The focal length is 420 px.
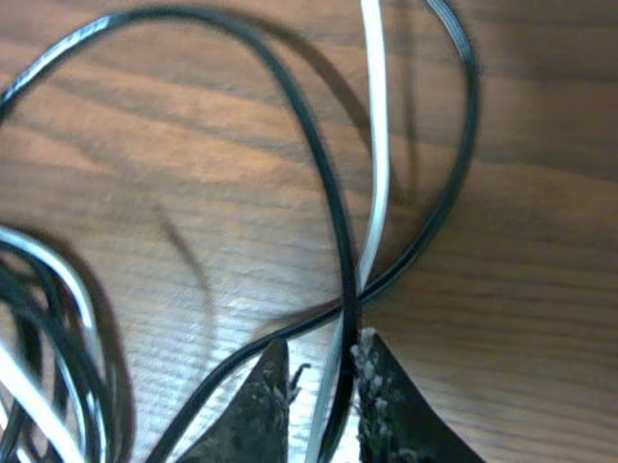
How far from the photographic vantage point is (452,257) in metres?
0.125

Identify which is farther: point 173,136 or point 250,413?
point 173,136

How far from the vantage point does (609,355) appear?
0.116 metres

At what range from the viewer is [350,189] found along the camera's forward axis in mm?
131

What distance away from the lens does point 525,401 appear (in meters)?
0.119

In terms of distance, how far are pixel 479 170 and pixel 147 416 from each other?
132mm

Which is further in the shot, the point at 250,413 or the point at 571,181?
the point at 571,181

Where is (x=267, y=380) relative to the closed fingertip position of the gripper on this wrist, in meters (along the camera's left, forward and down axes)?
(0.009, -0.019, -0.008)

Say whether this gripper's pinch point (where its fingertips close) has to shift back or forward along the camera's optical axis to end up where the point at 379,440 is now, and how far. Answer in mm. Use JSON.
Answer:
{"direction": "back", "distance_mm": 33}

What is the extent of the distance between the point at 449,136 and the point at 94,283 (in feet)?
0.417

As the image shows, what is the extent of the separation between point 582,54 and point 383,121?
61mm

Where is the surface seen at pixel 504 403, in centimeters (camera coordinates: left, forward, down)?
(-5.7, 12.0, 5.0)

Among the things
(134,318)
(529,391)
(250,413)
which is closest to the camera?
(250,413)

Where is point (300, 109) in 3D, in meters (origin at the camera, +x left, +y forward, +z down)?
(0.003, 0.135, -0.039)

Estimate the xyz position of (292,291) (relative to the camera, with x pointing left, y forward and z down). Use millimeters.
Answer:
(5, 132, 19)

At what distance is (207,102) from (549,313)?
0.125 meters

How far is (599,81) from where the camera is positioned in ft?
0.394

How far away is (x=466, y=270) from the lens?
124mm

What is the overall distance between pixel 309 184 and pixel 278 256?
2.5 centimetres

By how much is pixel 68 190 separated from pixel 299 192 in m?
0.083

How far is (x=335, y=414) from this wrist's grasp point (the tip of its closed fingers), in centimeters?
3.9

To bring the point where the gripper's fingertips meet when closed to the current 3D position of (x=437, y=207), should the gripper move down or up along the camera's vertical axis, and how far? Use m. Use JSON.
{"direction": "up", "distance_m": 0.042}

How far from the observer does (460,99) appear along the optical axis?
0.127 meters

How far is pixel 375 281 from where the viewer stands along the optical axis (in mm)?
128

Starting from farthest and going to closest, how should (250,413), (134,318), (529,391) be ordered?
1. (134,318)
2. (529,391)
3. (250,413)

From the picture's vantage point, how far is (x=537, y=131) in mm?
122

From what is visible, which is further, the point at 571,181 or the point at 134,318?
the point at 134,318
